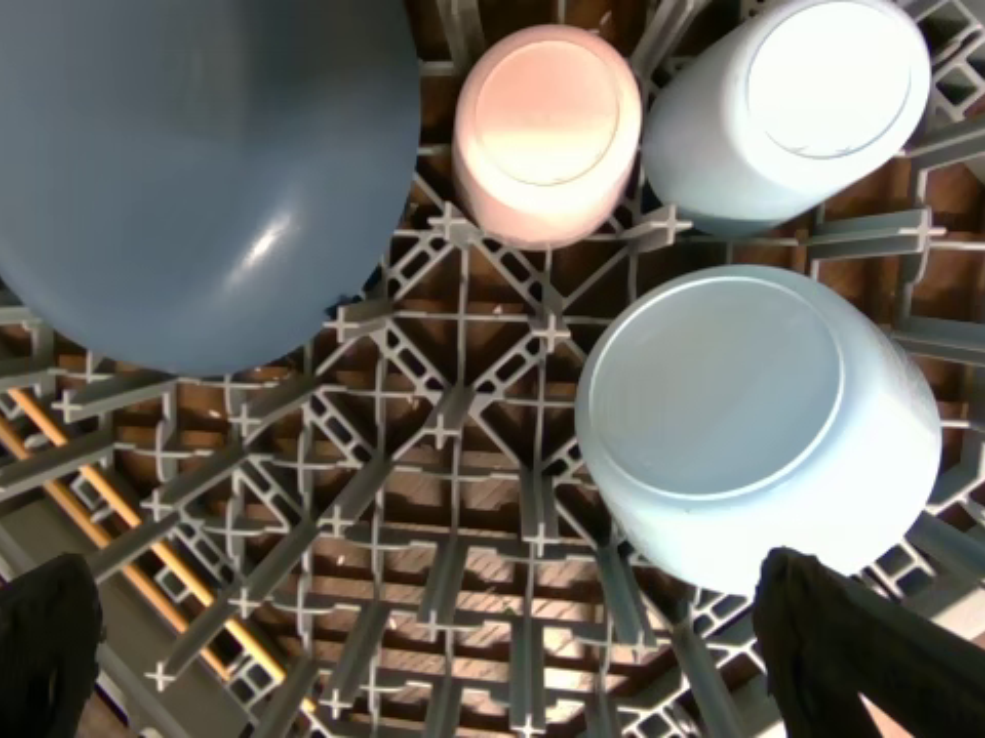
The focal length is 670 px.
- measured fingertip distance to the bowl at (758, 411): 6.1 inches.
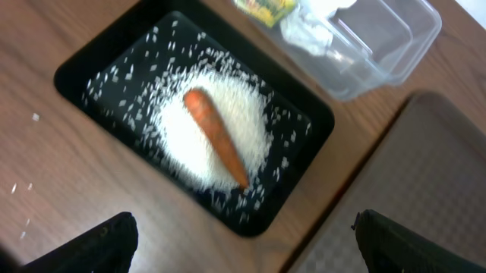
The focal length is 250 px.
- measured fingertip distance to the black tray at (103, 52): 11.1 inches.
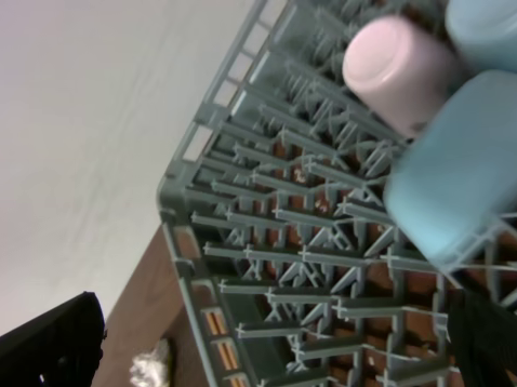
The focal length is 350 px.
- measured fingertip distance to the light-blue cup at (501, 129): 5.9 inches.
